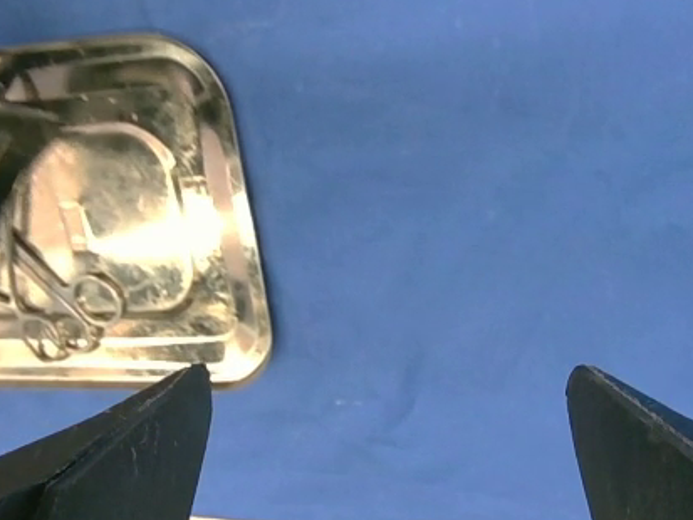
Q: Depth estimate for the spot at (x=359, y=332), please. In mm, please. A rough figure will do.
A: approximately 305mm
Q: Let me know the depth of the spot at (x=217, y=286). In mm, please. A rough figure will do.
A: approximately 313mm
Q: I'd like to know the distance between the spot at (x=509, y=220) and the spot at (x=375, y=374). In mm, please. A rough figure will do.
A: approximately 99mm
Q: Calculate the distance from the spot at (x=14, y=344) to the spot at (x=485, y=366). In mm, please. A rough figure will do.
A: approximately 247mm
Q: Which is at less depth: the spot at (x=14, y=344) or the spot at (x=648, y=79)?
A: the spot at (x=648, y=79)
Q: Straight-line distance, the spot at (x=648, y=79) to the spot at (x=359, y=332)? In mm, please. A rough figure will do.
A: approximately 159mm
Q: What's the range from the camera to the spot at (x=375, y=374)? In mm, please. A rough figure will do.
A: approximately 311mm
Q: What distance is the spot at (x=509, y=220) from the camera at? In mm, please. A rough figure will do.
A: approximately 267mm
